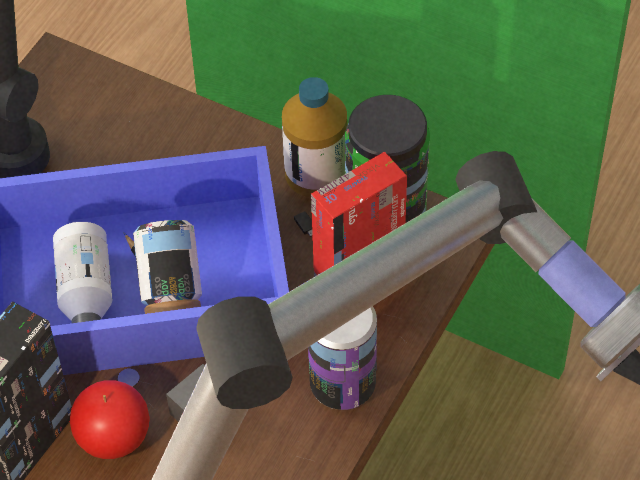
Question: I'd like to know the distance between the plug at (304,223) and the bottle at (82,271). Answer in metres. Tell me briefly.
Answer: Around 0.25 m.

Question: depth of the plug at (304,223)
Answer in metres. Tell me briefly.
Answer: Looks like 1.90 m.

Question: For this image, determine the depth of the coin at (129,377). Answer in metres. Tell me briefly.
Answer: 1.80 m, roughly.

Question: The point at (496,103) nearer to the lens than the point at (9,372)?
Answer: no

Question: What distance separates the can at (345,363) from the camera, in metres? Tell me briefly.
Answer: Around 1.70 m.

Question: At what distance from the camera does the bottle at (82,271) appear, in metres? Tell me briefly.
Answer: Roughly 1.81 m.

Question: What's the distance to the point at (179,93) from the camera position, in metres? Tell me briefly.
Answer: Roughly 2.02 m from the viewpoint.

